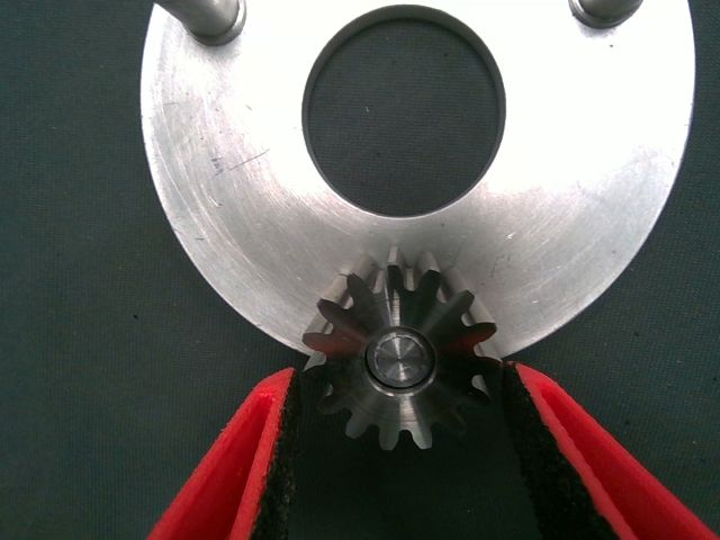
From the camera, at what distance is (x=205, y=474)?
0.066m

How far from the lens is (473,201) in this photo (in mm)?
110

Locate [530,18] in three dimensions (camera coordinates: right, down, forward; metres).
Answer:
(0.040, -0.062, 0.102)

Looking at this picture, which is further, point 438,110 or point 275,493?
point 438,110

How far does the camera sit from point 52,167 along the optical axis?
0.124 meters

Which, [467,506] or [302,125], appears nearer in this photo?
[302,125]

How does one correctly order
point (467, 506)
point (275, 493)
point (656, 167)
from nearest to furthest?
1. point (275, 493)
2. point (656, 167)
3. point (467, 506)

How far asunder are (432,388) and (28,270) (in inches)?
4.92

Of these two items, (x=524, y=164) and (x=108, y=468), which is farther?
(x=108, y=468)

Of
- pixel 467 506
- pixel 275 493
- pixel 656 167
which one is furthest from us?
pixel 467 506

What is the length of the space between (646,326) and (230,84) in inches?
5.06

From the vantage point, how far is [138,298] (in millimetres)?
129

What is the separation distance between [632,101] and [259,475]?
0.115 meters

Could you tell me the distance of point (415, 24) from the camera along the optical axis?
110 millimetres

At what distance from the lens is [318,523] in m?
0.138

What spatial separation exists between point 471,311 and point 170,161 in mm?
87

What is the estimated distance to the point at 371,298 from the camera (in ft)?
0.297

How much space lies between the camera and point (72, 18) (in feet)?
0.381

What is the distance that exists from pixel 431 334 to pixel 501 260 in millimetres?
35

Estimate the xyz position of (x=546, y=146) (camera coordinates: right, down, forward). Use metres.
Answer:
(0.046, -0.033, 0.106)

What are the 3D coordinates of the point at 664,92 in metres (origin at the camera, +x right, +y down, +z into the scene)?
(0.072, -0.044, 0.102)

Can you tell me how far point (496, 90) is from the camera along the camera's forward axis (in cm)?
11.0

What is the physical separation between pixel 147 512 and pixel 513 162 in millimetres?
156
